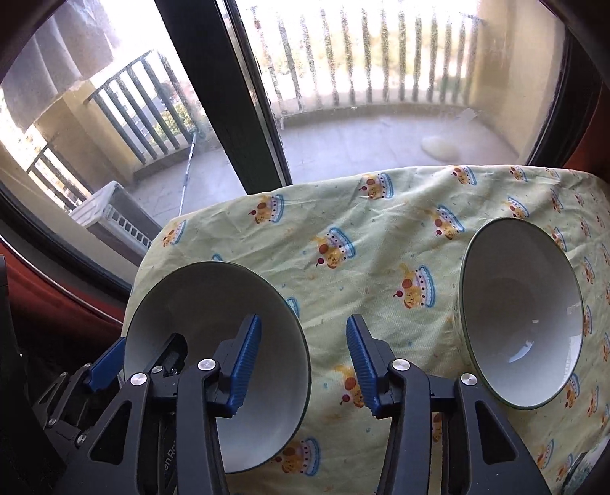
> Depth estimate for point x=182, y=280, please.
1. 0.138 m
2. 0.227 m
1. 0.138 m
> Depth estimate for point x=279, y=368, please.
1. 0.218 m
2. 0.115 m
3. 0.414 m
2. 0.115 m
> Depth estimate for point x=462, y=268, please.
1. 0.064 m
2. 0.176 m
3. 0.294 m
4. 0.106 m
4. 0.106 m
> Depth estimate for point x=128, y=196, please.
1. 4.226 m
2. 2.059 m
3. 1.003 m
3. 1.003 m
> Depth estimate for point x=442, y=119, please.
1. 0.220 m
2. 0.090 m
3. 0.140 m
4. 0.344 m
4. 0.344 m
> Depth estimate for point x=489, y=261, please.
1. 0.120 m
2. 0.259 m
1. 0.120 m
